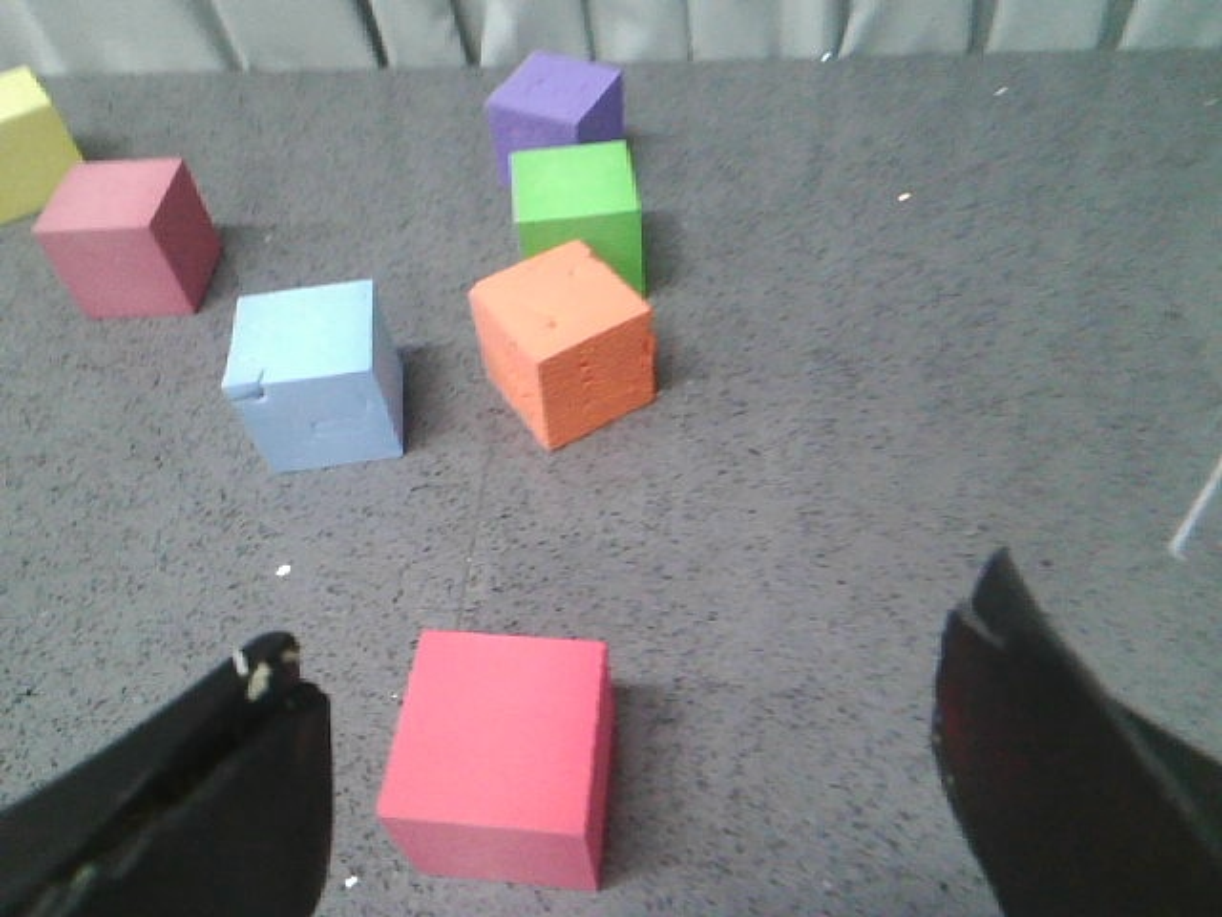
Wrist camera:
Prompt: An arrow drawn on the photo from the notched blue block seen at (312, 371) to the red cube seen at (501, 753) points which way horizontally, right or left?
Response: right

Prompt: From the camera's view, which side of the notched blue block seen at (312, 371) should I push, right or left, to slide it toward the red cube seen at (501, 753)?
Response: left

